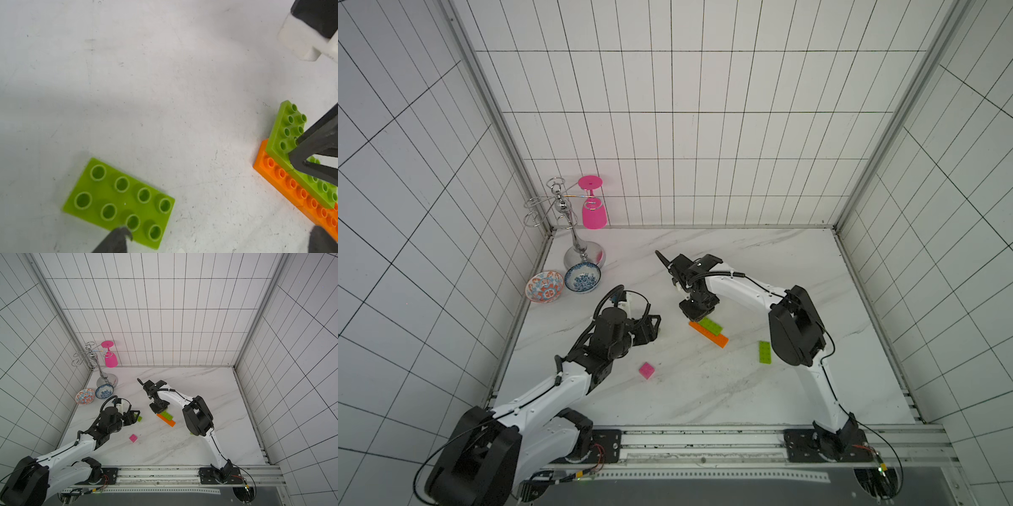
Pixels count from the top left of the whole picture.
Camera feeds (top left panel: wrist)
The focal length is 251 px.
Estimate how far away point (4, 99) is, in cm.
14.8
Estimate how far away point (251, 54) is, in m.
0.292
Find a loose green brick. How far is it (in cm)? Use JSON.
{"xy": [119, 203], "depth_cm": 15.6}
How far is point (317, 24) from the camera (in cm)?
14.8
